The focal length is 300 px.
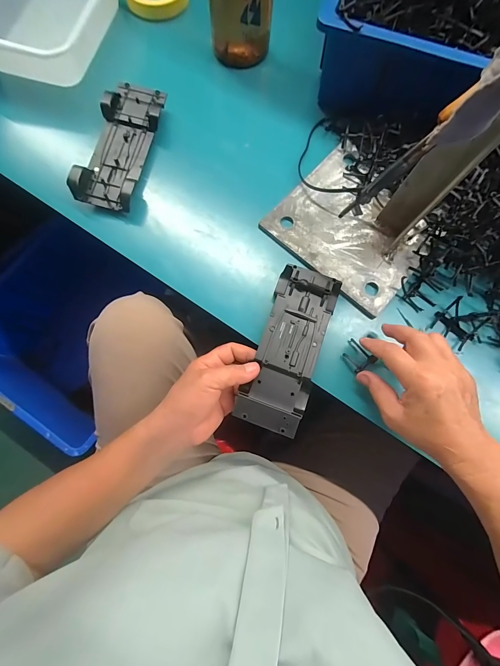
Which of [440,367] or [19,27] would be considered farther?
[19,27]

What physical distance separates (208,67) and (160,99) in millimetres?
174

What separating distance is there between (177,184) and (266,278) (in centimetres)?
18.7

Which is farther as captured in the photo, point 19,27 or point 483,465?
point 19,27

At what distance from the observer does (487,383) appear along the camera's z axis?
37.0 centimetres

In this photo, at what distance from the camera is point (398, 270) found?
0.390 meters

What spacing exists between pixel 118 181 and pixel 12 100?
248 millimetres

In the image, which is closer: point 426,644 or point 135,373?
point 135,373

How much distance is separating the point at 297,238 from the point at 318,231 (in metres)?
0.031

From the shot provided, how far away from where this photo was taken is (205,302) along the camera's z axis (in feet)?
1.241

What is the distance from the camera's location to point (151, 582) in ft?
0.635

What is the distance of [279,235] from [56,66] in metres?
0.370

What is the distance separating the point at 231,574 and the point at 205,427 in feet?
0.433

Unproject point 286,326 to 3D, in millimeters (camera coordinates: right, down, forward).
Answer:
(43, -8, 350)

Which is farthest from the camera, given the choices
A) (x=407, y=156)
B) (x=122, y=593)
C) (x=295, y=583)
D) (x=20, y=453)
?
(x=20, y=453)

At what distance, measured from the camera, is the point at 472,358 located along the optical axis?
0.374 meters

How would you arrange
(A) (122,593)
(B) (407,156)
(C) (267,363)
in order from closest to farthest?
1. (A) (122,593)
2. (B) (407,156)
3. (C) (267,363)

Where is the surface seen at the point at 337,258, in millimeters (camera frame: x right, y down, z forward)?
(115, -98, 391)

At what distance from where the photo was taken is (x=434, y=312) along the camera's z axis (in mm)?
382

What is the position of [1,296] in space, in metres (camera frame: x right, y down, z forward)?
(-0.686, -0.100, 0.823)

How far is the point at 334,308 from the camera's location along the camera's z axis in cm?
38.1

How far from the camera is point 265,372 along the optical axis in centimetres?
33.7

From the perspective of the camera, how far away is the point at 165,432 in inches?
11.72
